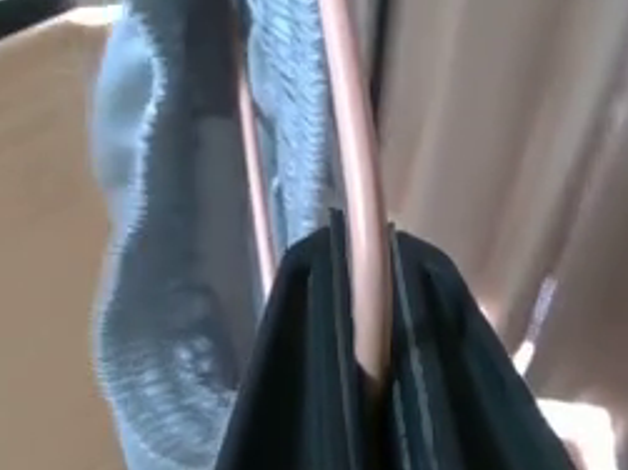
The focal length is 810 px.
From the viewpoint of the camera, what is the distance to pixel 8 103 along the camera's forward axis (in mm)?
1685

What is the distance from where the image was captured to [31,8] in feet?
6.06

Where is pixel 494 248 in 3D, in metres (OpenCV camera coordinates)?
(0.254, 0.021, 1.161)

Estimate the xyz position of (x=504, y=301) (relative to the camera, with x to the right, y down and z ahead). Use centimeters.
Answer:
(28.2, 10.0, 121.6)

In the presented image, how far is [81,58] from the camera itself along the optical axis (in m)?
1.76

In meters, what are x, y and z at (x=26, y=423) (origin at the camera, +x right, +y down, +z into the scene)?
(-0.437, 0.288, 1.218)

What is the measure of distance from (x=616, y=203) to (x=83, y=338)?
83.8 centimetres

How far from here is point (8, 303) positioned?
1366 millimetres

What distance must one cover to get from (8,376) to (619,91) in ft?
3.20

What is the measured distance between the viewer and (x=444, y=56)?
1046mm

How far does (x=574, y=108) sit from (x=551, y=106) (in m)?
0.03

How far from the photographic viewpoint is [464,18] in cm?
97.3

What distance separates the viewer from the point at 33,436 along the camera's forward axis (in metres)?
1.21

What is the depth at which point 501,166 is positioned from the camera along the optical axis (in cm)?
105.1

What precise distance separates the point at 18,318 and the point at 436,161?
0.73 meters

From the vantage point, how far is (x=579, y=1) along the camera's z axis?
810 mm
